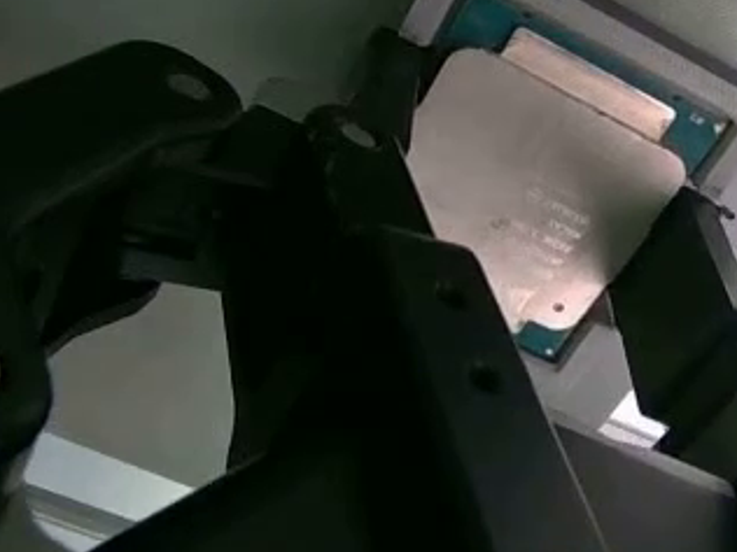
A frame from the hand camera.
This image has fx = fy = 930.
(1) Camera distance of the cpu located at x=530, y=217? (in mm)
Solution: 143mm
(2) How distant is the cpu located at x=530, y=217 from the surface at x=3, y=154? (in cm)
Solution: 8cm
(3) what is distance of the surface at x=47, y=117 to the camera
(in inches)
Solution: 4in
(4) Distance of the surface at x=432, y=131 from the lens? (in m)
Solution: 0.14m
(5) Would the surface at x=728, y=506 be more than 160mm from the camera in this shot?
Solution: nope
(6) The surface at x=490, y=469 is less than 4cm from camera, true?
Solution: nope
